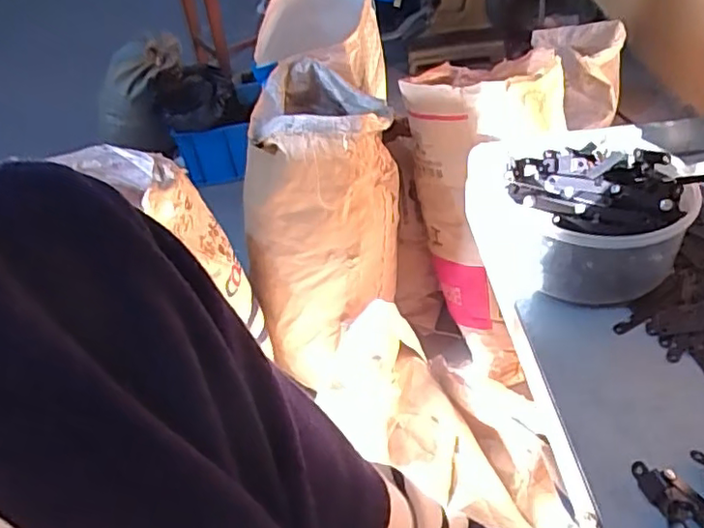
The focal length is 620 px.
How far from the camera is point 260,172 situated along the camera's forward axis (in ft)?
4.129

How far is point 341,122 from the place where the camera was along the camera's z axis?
111.5 centimetres

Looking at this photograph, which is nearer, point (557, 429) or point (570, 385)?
point (570, 385)

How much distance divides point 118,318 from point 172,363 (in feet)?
0.066

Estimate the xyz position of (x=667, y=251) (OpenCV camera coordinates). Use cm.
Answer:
(24.0, -0.9, 45.8)

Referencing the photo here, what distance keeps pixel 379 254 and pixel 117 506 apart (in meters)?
1.142

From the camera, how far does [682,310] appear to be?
447 millimetres

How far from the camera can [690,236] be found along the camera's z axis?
1.660 ft

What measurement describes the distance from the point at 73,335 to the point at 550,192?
1.232ft

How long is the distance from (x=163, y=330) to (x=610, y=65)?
2.331 meters

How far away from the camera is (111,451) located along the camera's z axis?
17.5cm

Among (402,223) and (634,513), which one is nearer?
(634,513)

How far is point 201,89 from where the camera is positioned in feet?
7.142

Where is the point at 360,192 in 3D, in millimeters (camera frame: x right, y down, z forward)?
(17, -138, 1211)

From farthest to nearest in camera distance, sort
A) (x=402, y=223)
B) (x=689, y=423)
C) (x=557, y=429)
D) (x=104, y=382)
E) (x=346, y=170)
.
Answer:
(x=402, y=223), (x=346, y=170), (x=557, y=429), (x=689, y=423), (x=104, y=382)

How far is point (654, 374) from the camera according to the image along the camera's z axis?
407mm

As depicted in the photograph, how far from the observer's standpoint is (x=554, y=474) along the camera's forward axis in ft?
3.232

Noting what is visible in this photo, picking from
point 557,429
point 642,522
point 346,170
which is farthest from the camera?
point 346,170

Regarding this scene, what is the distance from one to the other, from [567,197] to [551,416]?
62.0 cm

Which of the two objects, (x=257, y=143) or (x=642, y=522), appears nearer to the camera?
(x=642, y=522)

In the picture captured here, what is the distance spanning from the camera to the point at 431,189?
1.416 meters

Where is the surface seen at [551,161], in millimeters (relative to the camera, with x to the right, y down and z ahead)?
(162, -84, 496)

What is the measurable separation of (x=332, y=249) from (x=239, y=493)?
3.429 feet
